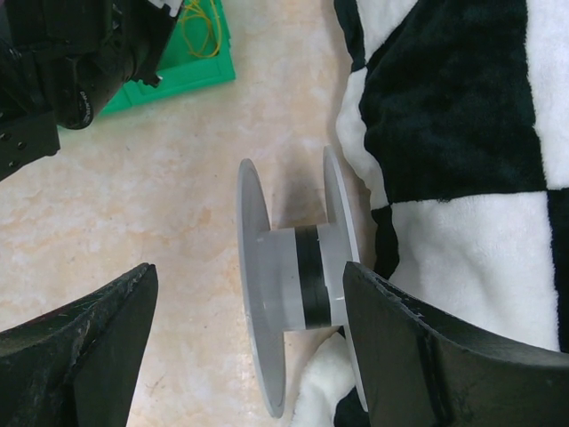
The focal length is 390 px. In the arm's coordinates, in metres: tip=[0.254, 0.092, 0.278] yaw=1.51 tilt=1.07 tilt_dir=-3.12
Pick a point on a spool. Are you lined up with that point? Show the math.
Spool: pixel (292, 258)
Spot straight below the gripper: (277, 279)
Offset right in the picture ≈ 0.009 m
Offset up in the picture ≈ 0.016 m
Picture right, in the arm's axes = (cos(yaw), sin(yaw)) = (cos(1.51), sin(1.51)) = (0.061, 0.998)
Picture up, in the arm's axes = (-sin(yaw), cos(yaw)) = (-0.998, 0.061)
Move = offset right · picture right + offset up · picture up = 0.009 · (0.061, 0.998) + 0.016 · (-0.998, 0.061) = (-0.015, 0.010) m
Target = tip + move = (0.254, 0.092) + (-0.015, 0.010) = (0.239, 0.102) m
Length of the move = √((-0.015)² + 0.010²) = 0.018 m
Lined up (within 0.02 m)? 0.018 < 0.02, so yes
